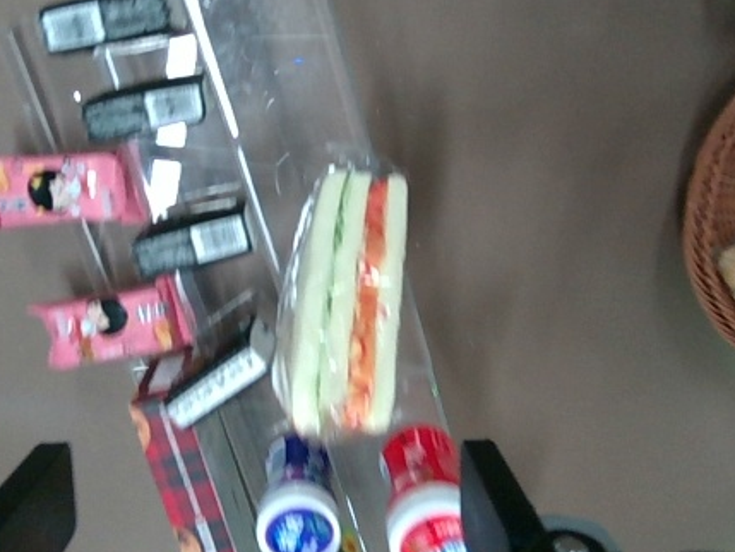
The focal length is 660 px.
Q1. If a lamp at the camera lit two equally pale objects, which would get more light, the pink packet at 76,186 or the sandwich at 338,355?
A1. the sandwich

Q2. To help a person at the camera spot the sandwich at 338,355, should I tell them it's left or right of the pink packet at 76,186?
A2. right

Q3. Suppose a pointer is wrongly resting on the pink packet at 76,186 instead of the sandwich at 338,355. To fix it, should it slide left or right in the picture?
A3. right

Q4. Sorting objects by depth in ascending order, with depth measured from the camera, which comes last, the sandwich at 338,355 or the pink packet at 76,186?
A4. the pink packet

Q5. If the picture were mirrored top-to-bottom, would the sandwich at 338,355 then sit nearer the top edge than the pink packet at 76,186?
A5. yes

